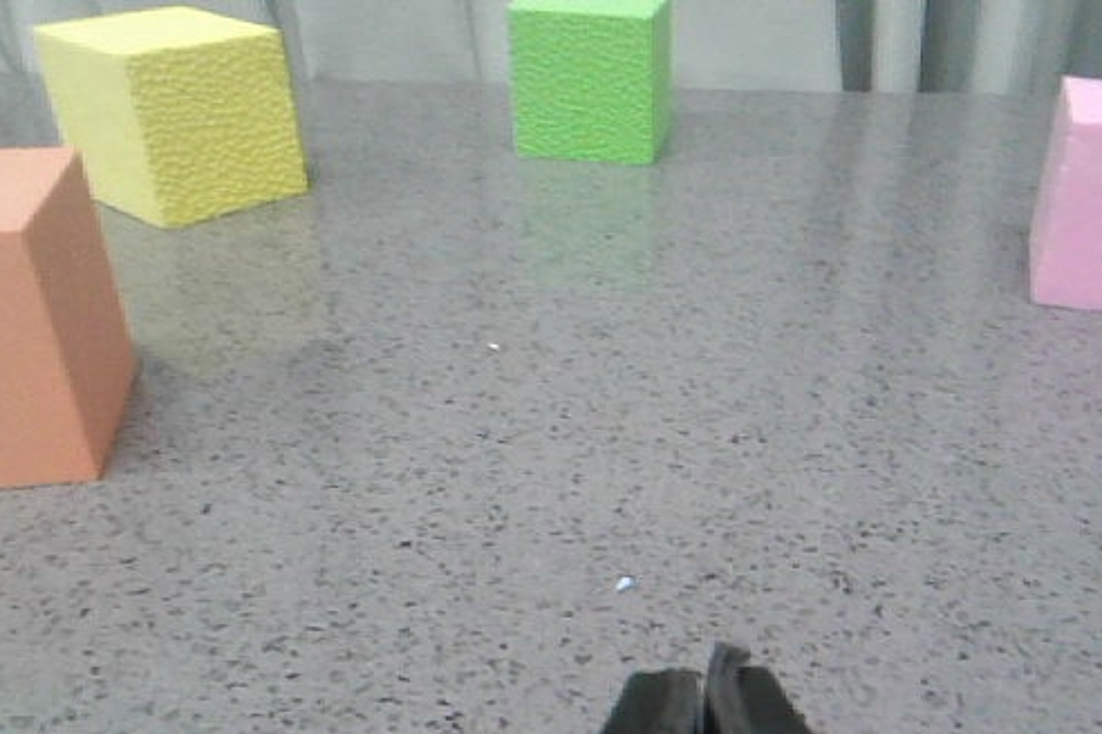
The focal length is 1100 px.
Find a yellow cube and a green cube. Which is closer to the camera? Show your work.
Yellow cube: pixel (171, 99), depth ≈ 37.8 cm
Green cube: pixel (590, 57), depth ≈ 45.4 cm
Comparison: 37.8 < 45.4
Answer: yellow cube
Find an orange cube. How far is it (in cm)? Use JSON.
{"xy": [57, 356], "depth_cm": 24.1}
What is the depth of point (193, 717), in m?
0.198
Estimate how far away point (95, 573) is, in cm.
23.1
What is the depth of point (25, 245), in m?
0.228
